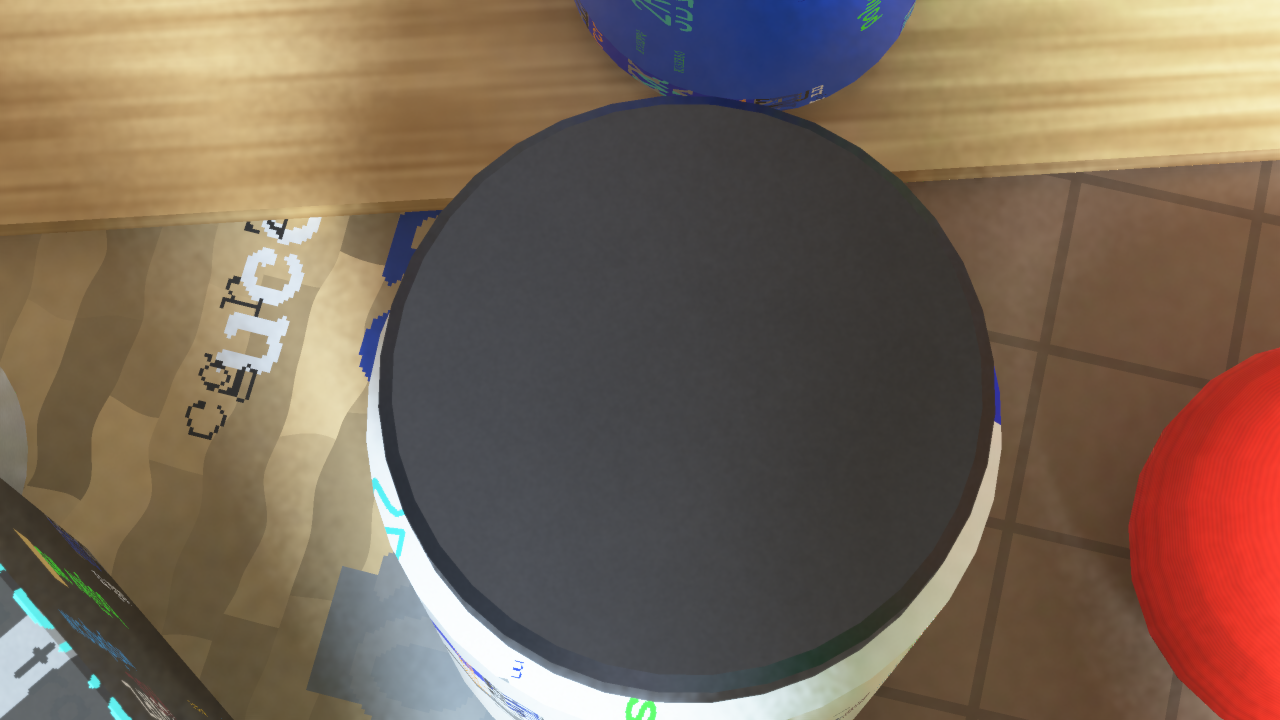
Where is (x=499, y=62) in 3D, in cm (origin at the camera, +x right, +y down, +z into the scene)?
(-2.6, -5.6, 43.8)

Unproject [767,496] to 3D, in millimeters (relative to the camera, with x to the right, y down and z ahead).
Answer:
(17, 18, 303)

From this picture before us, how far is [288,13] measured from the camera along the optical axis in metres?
0.441

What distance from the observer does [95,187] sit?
0.432 meters

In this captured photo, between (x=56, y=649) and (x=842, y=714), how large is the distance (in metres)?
0.139

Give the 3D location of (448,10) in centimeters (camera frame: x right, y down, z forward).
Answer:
(-3.6, -6.6, 44.1)

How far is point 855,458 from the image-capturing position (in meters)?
0.304

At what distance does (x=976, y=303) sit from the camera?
31.1cm

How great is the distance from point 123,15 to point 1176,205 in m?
0.202

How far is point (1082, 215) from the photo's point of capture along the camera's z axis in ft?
1.444

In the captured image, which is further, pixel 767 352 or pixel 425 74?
pixel 425 74

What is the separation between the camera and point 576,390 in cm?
30.6

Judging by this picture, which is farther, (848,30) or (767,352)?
(848,30)

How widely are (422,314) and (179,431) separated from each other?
0.430ft

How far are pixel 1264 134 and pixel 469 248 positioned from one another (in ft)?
0.616

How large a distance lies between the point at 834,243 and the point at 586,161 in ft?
0.115

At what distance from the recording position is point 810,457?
304mm

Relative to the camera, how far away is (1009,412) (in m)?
0.430

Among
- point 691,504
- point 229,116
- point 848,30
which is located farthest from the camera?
point 229,116

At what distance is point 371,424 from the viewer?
0.325m

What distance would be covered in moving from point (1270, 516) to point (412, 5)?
0.185m

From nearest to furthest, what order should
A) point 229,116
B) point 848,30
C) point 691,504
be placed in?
point 691,504
point 848,30
point 229,116
